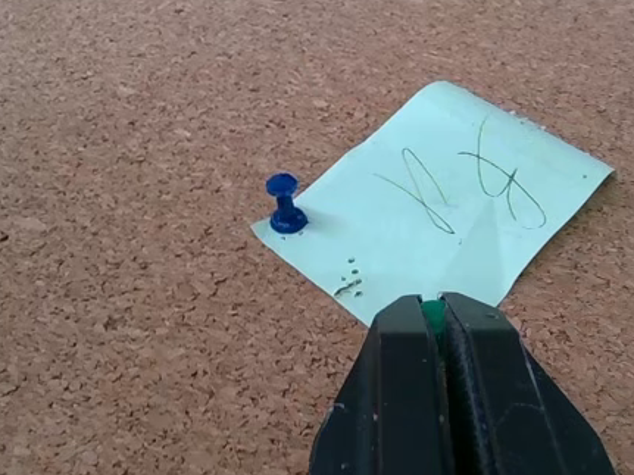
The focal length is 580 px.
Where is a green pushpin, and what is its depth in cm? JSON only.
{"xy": [431, 308], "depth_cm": 9.6}
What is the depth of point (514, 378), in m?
0.073
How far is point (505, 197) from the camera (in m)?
0.131
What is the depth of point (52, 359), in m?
0.104
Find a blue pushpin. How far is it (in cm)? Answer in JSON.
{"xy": [287, 205], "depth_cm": 12.2}
